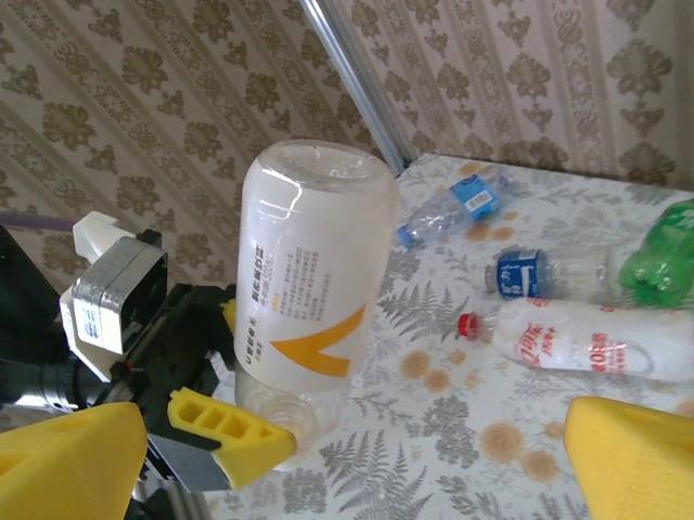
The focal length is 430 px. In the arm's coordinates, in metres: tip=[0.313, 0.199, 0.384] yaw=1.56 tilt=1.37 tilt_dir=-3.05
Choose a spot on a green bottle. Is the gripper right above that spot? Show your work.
Green bottle: pixel (658, 271)
Going straight down, the gripper lands: below the image
Gap right in the image ≈ 0.188 m
Gap up in the image ≈ 0.266 m
Image right, in the arm's axes = (cos(yaw), sin(yaw)) = (cos(1.56), sin(1.56)) = (0.011, 1.000)
Image up, in the arm's axes = (-sin(yaw), cos(yaw)) = (-1.000, 0.011)
Move = gap right × image right + gap up × image up = 0.188 × (0.011, 1.000) + 0.266 × (-1.000, 0.011) = (-0.264, 0.191) m
Target = tip + move = (0.313, 0.199) + (-0.264, 0.191) = (0.049, 0.390) m
Distance to move = √((-0.264)² + 0.191²) = 0.326 m
Lined up (within 0.02 m)? 0.326 ≥ 0.02, so no
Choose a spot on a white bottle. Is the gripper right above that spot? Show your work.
White bottle: pixel (321, 200)
Going straight down, the gripper lands: below the image
Gap right in the image ≈ -0.006 m
Gap up in the image ≈ 0.082 m
Image right, in the arm's axes = (cos(yaw), sin(yaw)) = (cos(1.56), sin(1.56)) = (0.011, 1.000)
Image up, in the arm's axes = (-sin(yaw), cos(yaw)) = (-1.000, 0.011)
Move = gap right × image right + gap up × image up = -0.006 × (0.011, 1.000) + 0.082 × (-1.000, 0.011) = (-0.082, -0.005) m
Target = tip + move = (0.313, 0.199) + (-0.082, -0.005) = (0.231, 0.194) m
Distance to move = √((-0.082)² + (-0.005)²) = 0.082 m
Lined up (within 0.02 m)? 0.082 ≥ 0.02, so no
